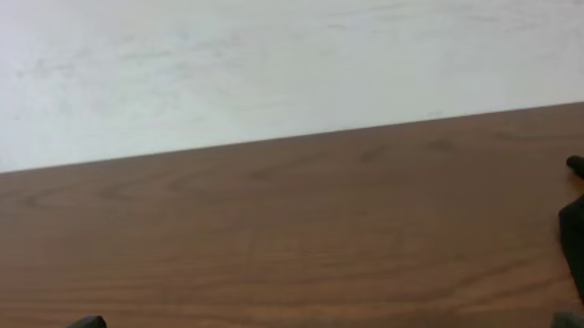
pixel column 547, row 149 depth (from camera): 18.5 in.
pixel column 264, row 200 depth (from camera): 19.1 in.
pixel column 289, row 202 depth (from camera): 18.6 in.
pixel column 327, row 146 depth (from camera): 22.6 in.
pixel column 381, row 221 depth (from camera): 16.2 in.
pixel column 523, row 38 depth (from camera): 20.5 in.
